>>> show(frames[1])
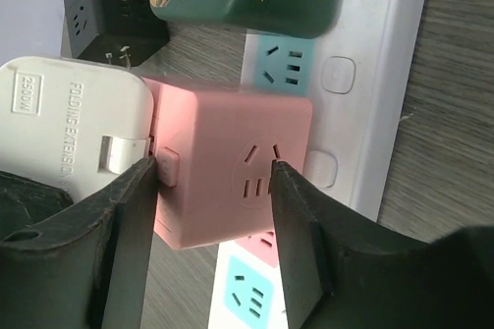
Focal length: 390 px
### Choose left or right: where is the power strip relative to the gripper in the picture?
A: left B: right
B

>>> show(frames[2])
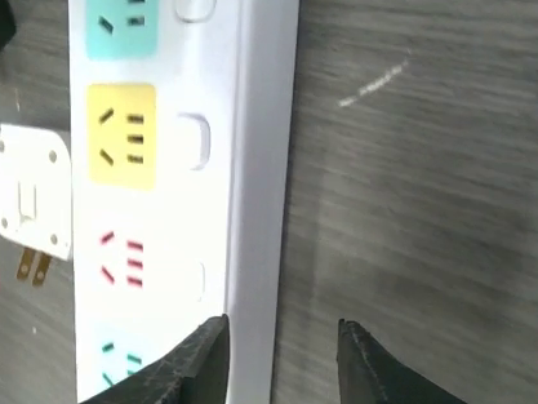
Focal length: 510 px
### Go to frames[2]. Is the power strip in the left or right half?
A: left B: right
A

